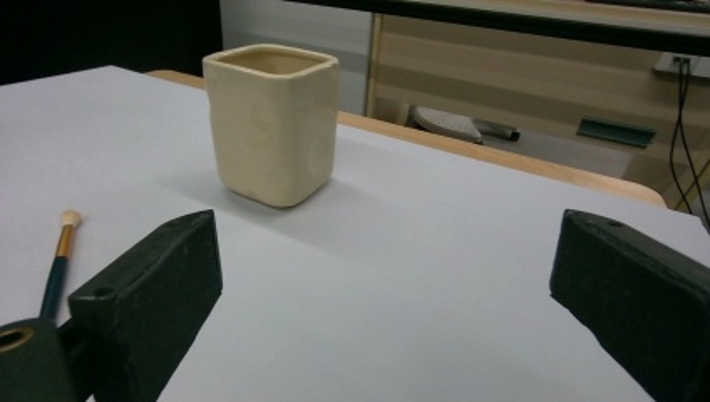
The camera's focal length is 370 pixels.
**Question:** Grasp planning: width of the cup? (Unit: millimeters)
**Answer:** 94

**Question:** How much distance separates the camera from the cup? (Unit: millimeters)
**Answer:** 230

